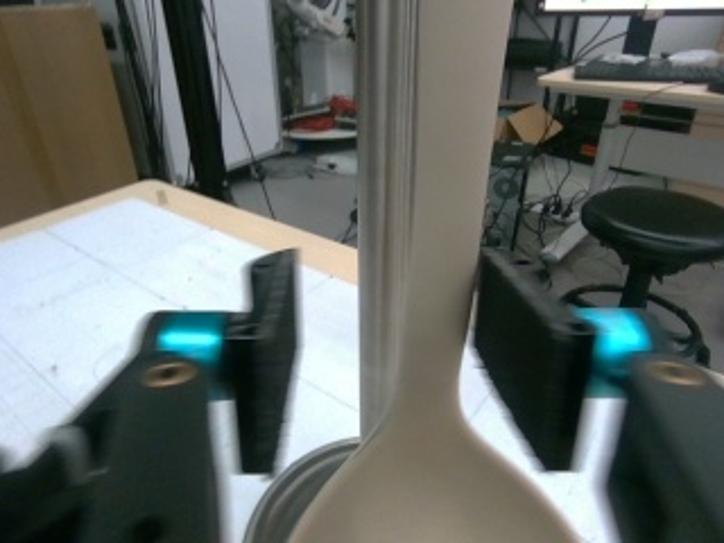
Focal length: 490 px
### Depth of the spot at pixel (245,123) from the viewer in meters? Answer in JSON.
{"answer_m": 2.51}

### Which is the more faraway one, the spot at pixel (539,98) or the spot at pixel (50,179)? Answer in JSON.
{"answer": "spot at pixel (539,98)"}

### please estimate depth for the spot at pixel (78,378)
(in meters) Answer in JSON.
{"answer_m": 0.38}

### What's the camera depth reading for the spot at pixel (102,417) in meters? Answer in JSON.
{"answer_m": 0.06}

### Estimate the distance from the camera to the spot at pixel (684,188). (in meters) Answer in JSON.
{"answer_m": 1.92}

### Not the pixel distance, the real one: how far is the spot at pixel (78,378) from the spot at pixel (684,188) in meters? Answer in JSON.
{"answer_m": 2.15}

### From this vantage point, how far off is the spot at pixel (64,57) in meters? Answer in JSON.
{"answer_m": 1.72}

